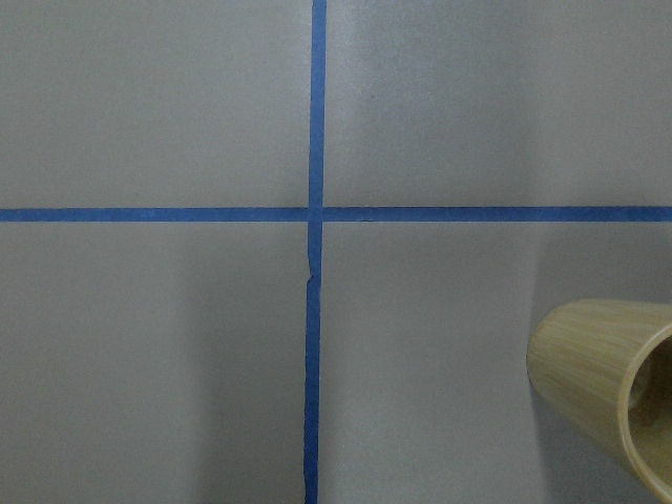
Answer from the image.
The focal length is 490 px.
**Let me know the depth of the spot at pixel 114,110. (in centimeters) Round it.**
36 centimetres

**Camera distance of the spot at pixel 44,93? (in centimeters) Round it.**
36 centimetres

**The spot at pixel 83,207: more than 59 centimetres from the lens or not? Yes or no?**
no

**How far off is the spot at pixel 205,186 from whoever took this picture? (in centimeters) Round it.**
35 centimetres

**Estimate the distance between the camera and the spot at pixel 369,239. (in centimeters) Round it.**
33 centimetres

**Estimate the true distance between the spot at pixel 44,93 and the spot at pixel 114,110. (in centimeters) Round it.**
6 centimetres

